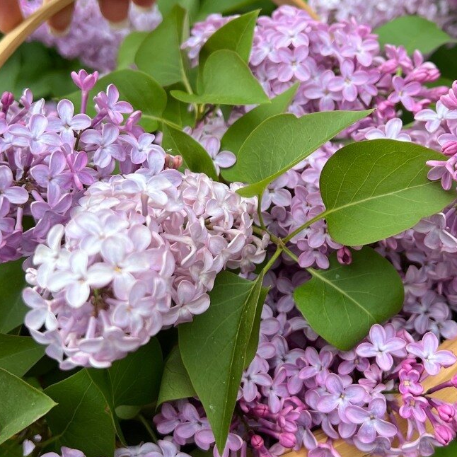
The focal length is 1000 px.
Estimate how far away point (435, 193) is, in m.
0.48
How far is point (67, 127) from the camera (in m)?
0.47
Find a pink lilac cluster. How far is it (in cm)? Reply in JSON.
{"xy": [134, 262], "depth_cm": 41.3}
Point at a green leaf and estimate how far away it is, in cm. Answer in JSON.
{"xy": [222, 348], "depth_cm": 47.1}
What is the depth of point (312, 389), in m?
0.51
